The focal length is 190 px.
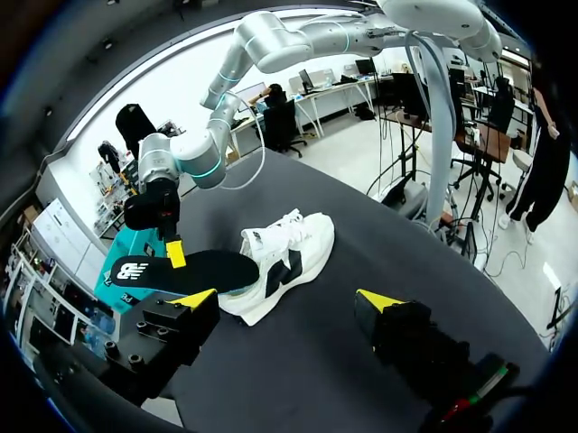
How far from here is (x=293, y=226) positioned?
0.370 metres

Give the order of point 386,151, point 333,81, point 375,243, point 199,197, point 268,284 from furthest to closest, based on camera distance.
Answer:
point 333,81 → point 386,151 → point 199,197 → point 375,243 → point 268,284

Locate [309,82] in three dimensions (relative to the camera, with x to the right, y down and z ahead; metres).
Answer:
(0.361, -2.290, 2.529)

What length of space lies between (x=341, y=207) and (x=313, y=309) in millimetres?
274

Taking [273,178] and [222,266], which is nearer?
[222,266]

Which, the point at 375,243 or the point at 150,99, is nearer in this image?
the point at 375,243

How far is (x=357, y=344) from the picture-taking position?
246 mm

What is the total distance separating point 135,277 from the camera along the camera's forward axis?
0.210 meters

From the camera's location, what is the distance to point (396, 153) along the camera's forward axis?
1.901 meters

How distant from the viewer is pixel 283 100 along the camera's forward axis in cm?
199.4

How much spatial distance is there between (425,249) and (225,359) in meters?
0.458

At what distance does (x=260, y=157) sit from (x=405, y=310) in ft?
3.368

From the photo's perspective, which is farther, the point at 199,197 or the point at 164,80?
the point at 164,80

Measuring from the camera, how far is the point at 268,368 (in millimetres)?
259

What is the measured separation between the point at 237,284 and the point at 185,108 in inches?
127.62

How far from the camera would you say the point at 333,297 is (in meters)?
0.324

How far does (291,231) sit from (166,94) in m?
3.308

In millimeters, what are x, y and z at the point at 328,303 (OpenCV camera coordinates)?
(74, 150, 319)

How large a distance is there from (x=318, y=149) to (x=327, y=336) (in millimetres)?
2712

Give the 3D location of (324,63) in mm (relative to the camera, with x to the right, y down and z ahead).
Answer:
(757, -3208, 2840)

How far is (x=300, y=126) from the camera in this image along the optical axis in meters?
3.232

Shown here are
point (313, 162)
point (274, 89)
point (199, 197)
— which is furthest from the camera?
point (313, 162)

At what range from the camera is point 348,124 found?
3063 millimetres
